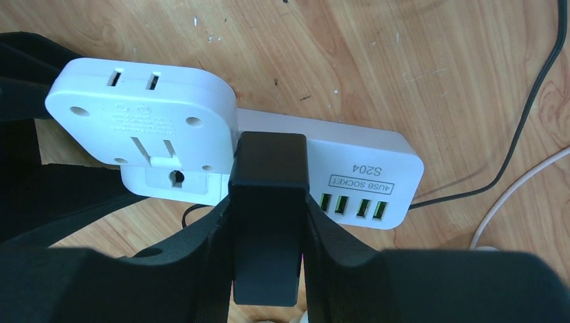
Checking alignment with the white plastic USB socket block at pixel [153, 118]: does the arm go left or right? Left.
